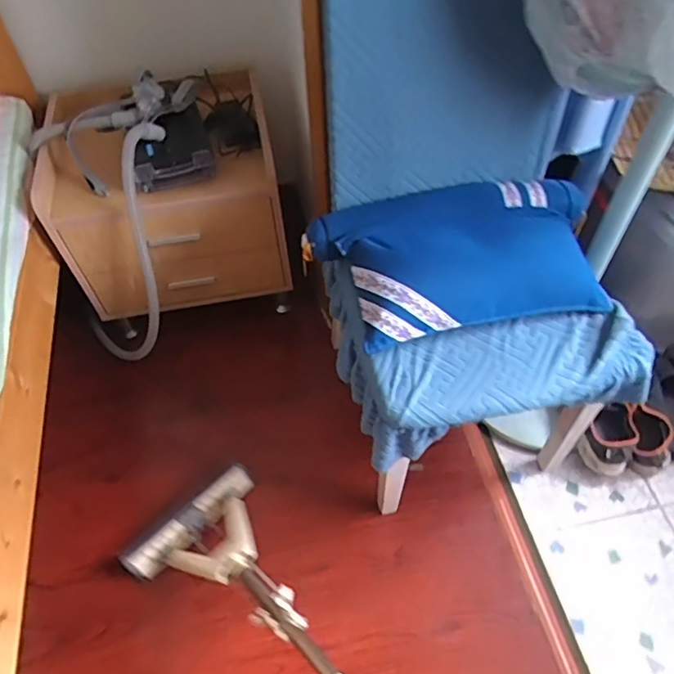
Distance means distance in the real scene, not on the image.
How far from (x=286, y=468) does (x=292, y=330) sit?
0.43 meters

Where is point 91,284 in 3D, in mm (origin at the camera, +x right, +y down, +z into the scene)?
(-602, -129, 1357)

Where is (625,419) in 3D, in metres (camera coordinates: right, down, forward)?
(0.636, 0.181, 1.223)

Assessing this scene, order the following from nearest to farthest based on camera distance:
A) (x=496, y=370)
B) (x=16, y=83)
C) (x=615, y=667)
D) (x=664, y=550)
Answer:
(x=496, y=370), (x=615, y=667), (x=664, y=550), (x=16, y=83)

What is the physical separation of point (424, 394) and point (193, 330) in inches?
31.10

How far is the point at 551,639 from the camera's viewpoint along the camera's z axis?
3.480ft

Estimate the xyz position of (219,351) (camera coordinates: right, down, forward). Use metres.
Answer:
(-0.313, 0.038, 1.480)

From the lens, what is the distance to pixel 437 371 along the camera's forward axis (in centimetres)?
87.7

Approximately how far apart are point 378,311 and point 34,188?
847 millimetres

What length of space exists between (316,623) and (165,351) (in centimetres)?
73.9

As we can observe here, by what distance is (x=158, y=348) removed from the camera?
55.60 inches

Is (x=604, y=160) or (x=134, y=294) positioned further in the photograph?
(x=134, y=294)

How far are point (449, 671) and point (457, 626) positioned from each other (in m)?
0.08

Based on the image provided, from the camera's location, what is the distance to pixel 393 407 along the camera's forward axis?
0.83 m

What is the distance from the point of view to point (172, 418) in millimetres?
1340

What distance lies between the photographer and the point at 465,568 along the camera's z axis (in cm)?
114.6

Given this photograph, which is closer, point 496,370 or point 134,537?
point 496,370

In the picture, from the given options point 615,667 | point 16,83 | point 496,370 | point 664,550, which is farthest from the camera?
point 16,83

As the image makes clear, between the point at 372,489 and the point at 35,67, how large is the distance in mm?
1356

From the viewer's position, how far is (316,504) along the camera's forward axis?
1.22 meters

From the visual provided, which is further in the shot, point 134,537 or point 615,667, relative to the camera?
point 134,537

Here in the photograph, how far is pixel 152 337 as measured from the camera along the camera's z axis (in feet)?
4.55

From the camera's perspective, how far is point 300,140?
1.54m
